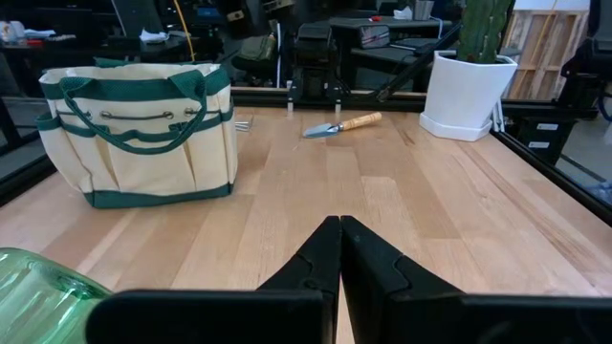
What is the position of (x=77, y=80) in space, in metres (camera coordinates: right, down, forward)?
(-0.211, -0.086, 0.280)

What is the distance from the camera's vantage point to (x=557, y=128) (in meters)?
0.723

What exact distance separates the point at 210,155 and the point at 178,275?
13.4 centimetres

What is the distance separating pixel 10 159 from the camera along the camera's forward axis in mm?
2195

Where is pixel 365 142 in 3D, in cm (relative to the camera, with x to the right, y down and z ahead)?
(10.3, -5.8, 56.0)

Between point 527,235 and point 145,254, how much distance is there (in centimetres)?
41.1

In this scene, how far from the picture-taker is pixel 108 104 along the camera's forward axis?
0.959 ft

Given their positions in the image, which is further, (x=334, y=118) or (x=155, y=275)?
(x=334, y=118)

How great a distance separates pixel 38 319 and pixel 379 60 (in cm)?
109.2

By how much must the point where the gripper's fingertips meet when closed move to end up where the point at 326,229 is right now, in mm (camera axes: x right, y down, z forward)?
(-5, -3, -18)

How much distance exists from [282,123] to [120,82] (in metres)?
0.372

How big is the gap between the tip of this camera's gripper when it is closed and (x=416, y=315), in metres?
0.064

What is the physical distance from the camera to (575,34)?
3.334 metres

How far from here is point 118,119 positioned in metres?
0.301

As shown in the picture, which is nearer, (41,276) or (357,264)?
(357,264)

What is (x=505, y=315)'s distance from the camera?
0.114ft

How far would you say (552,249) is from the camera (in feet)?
1.077

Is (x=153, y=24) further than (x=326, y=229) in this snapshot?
Yes

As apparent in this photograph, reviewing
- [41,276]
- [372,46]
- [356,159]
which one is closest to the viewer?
[41,276]

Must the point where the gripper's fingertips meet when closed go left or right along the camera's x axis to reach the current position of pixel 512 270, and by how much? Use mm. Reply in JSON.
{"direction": "right", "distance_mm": 189}

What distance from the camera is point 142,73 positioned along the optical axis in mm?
328

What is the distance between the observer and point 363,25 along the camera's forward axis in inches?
44.56

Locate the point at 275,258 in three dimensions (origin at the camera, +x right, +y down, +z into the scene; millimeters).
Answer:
(-32, 82, 305)

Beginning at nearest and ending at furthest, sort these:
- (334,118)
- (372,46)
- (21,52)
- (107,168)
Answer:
(107,168) < (334,118) < (372,46) < (21,52)

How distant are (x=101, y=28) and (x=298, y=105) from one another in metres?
1.931

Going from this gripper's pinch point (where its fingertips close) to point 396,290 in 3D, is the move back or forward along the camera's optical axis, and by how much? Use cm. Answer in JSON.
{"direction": "back", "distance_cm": 5.1}

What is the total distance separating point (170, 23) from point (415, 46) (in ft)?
9.800
